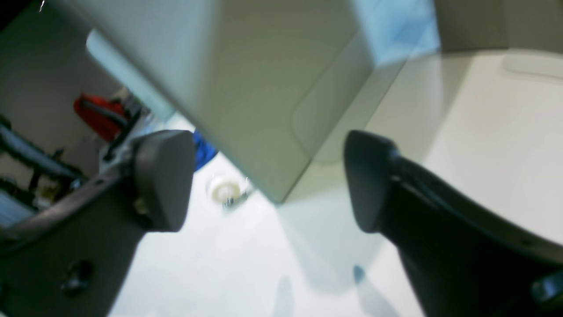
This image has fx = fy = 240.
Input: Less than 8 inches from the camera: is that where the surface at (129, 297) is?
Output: no
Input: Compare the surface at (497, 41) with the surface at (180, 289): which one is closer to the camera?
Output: It looks like the surface at (497, 41) is nearer.
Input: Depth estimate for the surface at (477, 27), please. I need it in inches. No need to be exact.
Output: Close to 13 inches.
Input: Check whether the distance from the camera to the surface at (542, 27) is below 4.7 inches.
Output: no
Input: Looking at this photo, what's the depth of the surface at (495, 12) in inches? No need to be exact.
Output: 12 inches or so.
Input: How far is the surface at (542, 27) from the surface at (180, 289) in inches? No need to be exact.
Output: 25 inches
